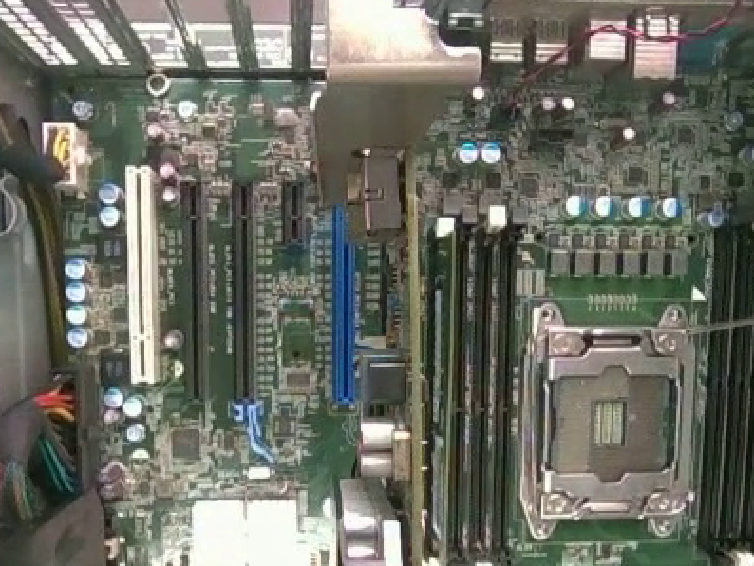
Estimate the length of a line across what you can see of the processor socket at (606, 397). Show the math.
Real size ≈ 8.4 cm
Opposite edges: (605, 518), (608, 326)
Apparent size = √((608 − 605)² + (518 − 326)²) = 192 px
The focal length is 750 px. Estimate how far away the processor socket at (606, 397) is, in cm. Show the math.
Distance from the camera = focal length × real size ÷ apparent size = 750 × 8.4 ÷ 192 = 32.8 cm
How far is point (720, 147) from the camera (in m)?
0.32
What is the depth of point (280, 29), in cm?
25.6
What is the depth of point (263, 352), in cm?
31.5
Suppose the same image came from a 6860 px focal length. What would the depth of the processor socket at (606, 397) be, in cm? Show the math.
Distance from the camera = focal length × real size ÷ apparent size = 6860 × 8.4 ÷ 192 = 300.1 cm
